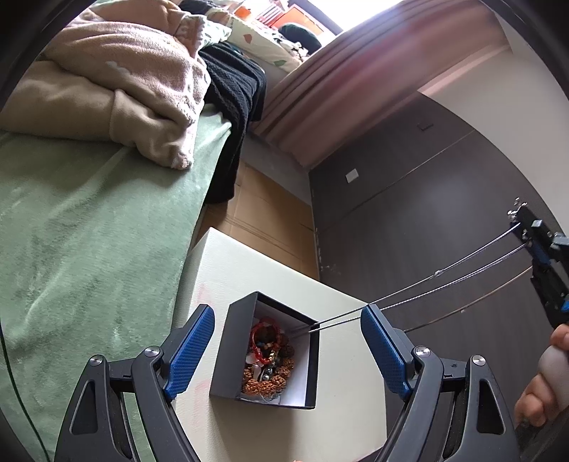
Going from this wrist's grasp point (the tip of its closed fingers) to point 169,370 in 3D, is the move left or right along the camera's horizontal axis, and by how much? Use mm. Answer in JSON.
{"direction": "left", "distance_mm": 44}

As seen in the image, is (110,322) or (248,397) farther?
(248,397)

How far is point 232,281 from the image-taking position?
0.27 m

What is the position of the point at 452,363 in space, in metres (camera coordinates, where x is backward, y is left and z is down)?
(-0.061, -0.069, 0.048)

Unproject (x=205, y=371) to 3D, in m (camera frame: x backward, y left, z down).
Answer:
(-0.190, 0.084, 0.129)

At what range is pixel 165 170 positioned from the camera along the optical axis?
27.1 cm

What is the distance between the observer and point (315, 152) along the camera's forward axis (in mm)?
1528

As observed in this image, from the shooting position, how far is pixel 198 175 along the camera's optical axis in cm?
32.5

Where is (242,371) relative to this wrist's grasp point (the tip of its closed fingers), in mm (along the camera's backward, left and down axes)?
(-32, 38, 71)

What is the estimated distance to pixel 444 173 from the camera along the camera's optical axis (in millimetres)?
792

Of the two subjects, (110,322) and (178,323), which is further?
(178,323)

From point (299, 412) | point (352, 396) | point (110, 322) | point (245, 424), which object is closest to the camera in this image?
point (110, 322)

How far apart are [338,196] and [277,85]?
82.1cm

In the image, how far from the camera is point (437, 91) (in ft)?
3.17

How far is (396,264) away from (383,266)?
62 millimetres

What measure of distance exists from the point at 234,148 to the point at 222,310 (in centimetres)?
50.1

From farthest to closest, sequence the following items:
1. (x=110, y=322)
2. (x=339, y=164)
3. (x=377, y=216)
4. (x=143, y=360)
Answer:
(x=339, y=164)
(x=377, y=216)
(x=110, y=322)
(x=143, y=360)

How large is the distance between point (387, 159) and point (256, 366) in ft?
4.20

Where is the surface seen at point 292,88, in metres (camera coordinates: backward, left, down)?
(-1.106, -0.040, -0.991)

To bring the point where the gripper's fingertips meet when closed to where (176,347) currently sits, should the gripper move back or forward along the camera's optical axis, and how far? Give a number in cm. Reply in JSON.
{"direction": "back", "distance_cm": 5.4}

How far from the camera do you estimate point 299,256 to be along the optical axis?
1149 mm

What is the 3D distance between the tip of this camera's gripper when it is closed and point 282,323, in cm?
14.5

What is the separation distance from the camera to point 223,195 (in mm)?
847

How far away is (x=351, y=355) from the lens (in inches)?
14.45

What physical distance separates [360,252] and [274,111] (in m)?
1.03

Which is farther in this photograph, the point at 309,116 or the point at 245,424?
the point at 309,116

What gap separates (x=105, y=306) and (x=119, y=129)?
0.21 meters
